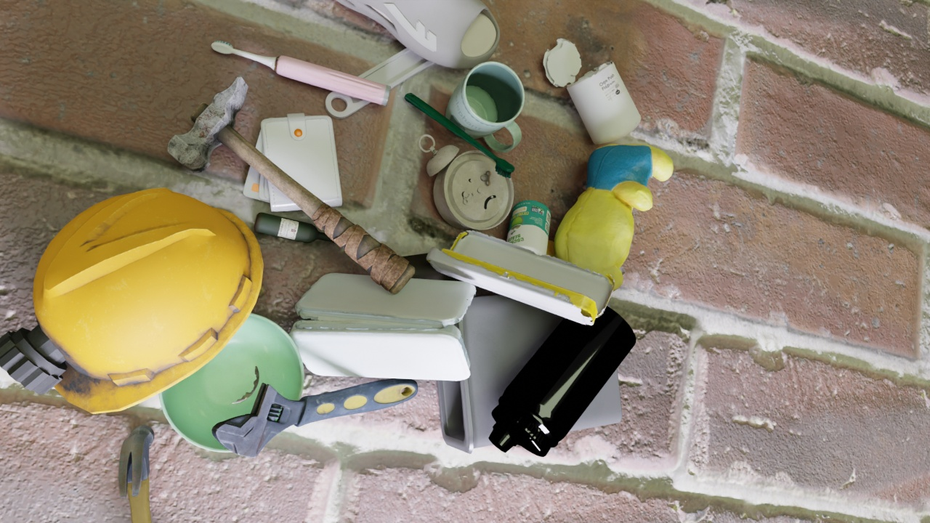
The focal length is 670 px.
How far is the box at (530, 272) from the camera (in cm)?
78.9
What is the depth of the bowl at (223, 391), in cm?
75.1
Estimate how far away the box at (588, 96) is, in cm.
96.3
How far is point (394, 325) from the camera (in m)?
0.738
